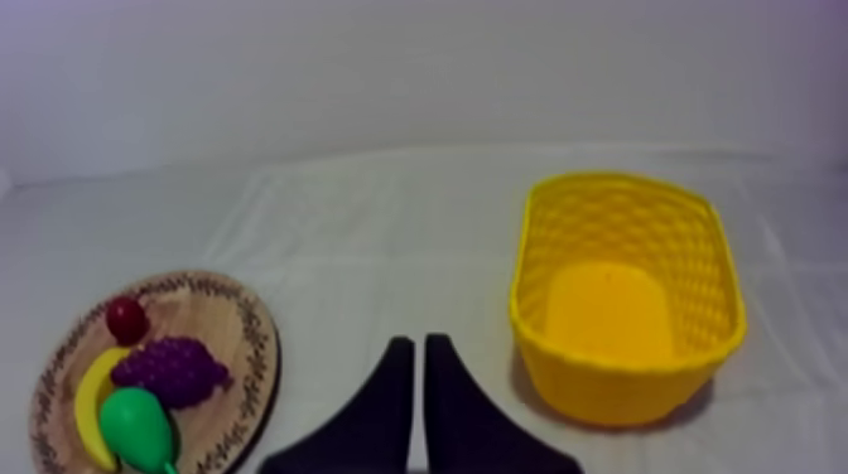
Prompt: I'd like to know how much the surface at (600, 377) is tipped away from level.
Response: 84 deg

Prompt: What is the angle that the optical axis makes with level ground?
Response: 41 deg

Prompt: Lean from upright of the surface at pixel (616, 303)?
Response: 89 deg

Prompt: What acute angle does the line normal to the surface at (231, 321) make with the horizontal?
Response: 81 deg

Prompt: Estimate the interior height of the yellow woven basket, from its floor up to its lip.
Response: 10.3 cm

